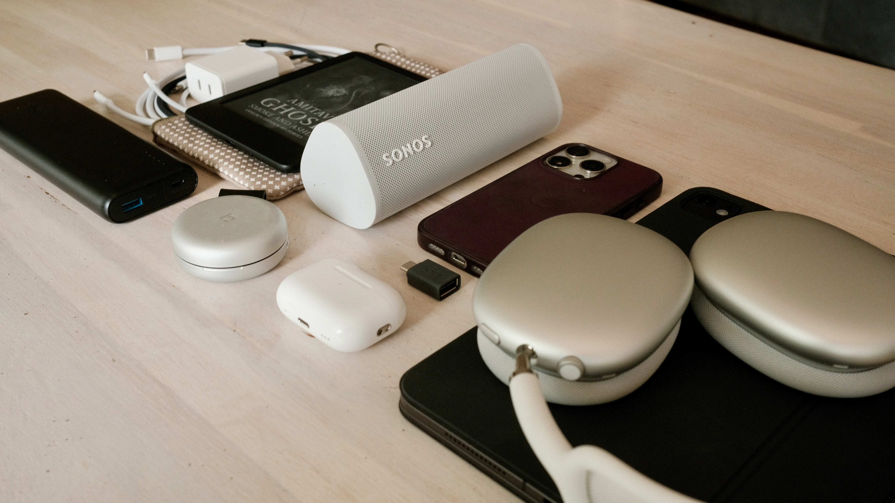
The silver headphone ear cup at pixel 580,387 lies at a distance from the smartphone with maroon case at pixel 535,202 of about 15 cm.
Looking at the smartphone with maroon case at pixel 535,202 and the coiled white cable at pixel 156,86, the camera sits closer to the smartphone with maroon case.
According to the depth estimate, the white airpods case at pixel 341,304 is 47 cm from the camera.
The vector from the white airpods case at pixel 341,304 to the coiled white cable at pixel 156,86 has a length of 26 cm.
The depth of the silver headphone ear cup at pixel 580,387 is 42 cm.
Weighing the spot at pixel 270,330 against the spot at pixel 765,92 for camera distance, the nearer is the spot at pixel 270,330.
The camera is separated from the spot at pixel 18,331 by 48 cm.
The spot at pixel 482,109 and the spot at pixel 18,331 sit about 25 cm from each other.
